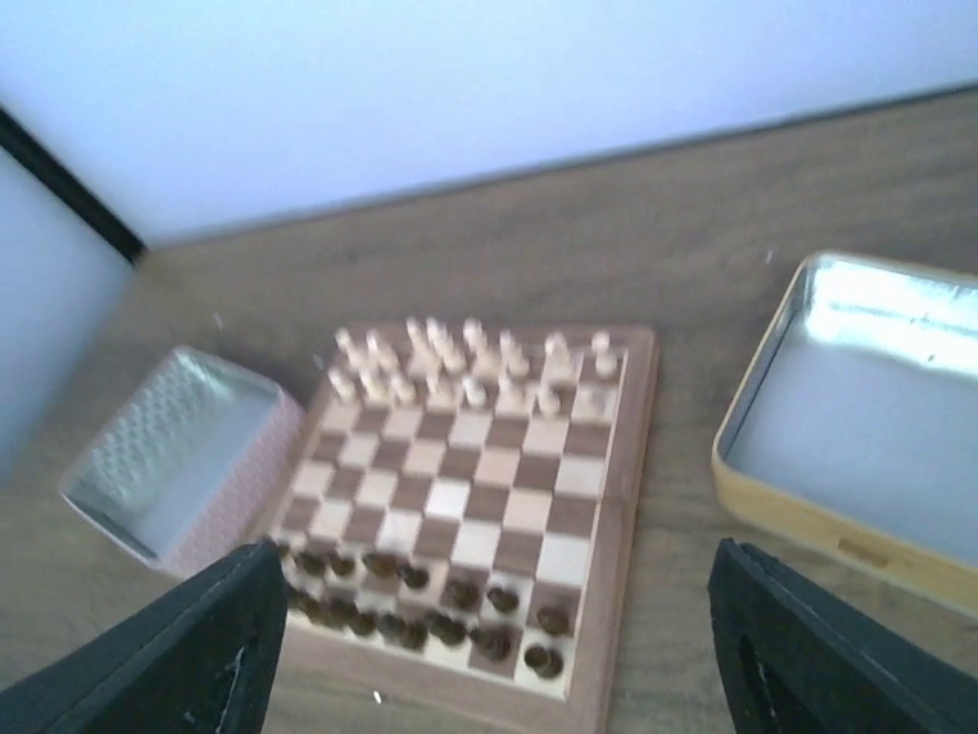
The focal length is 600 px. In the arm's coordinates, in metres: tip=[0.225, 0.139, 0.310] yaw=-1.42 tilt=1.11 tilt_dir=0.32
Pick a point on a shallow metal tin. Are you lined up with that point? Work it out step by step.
Shallow metal tin: pixel (847, 442)
Going straight down, the gripper lands: below the picture
Error right in the picture ≈ 0.141 m
Error up in the picture ≈ 0.164 m
Picture right, in the arm's axes = (cos(yaw), sin(yaw)) = (cos(-1.42), sin(-1.42)) = (0.150, -0.989)
Picture up, in the arm's axes = (-sin(yaw), cos(yaw)) = (0.989, 0.150)
Move = error right × picture right + error up × picture up = 0.141 × (0.150, -0.989) + 0.164 × (0.989, 0.150) = (0.183, -0.115) m
Goal = tip + move = (0.225, 0.139) + (0.183, -0.115) = (0.408, 0.024) m
Distance to move = √(0.183² + (-0.115)²) = 0.216 m
Lined up (within 0.02 m)? 0.216 ≥ 0.02, so no
